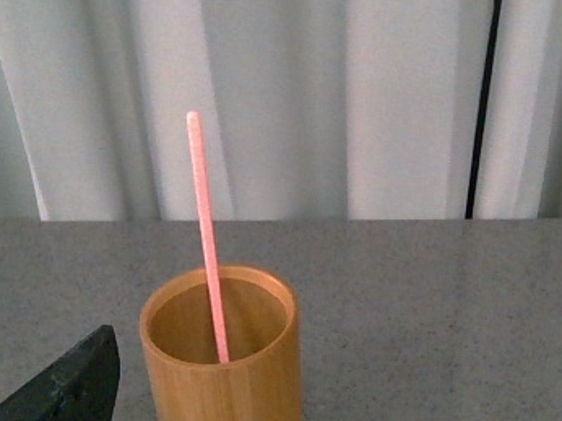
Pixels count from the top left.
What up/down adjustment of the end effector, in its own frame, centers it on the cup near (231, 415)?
down 18cm
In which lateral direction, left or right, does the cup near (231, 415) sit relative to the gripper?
left
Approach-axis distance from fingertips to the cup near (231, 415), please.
about 14cm
